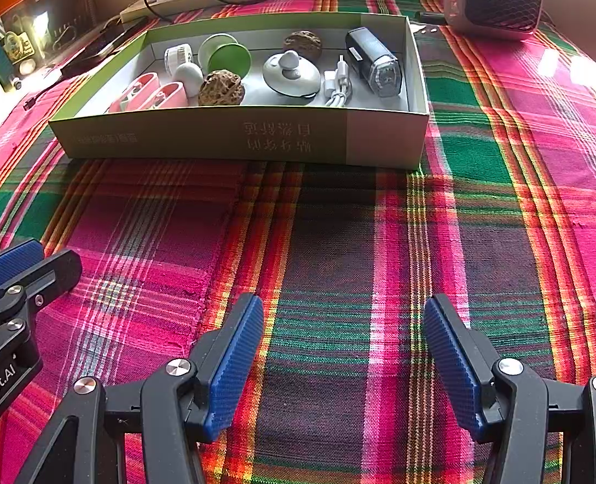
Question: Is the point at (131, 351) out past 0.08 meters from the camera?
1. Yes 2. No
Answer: 1

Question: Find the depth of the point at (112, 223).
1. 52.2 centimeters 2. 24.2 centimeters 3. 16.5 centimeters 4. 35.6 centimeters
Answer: 3

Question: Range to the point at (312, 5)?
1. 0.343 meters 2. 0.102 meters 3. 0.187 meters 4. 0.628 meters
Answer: 1

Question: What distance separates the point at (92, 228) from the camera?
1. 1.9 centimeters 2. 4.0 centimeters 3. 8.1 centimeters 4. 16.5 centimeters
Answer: 4

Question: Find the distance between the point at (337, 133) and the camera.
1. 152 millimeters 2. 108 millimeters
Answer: 1

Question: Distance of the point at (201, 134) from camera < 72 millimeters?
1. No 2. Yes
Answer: 1

